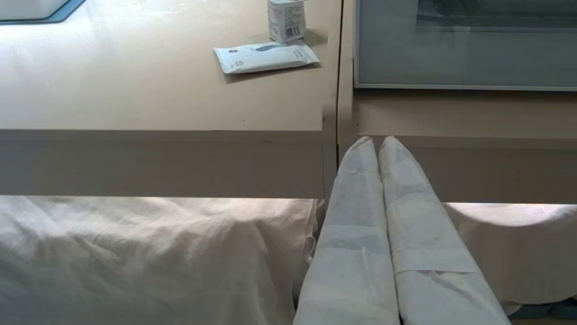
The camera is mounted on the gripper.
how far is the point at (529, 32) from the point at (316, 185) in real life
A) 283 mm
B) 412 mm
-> A
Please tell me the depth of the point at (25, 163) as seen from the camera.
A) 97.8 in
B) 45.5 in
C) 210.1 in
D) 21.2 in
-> D
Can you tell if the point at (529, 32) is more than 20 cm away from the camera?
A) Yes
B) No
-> A
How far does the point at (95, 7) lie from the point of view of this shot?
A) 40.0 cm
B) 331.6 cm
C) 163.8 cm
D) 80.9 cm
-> D
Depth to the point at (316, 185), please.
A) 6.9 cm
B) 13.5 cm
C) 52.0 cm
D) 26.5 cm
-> C
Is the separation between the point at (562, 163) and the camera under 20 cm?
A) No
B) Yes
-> A
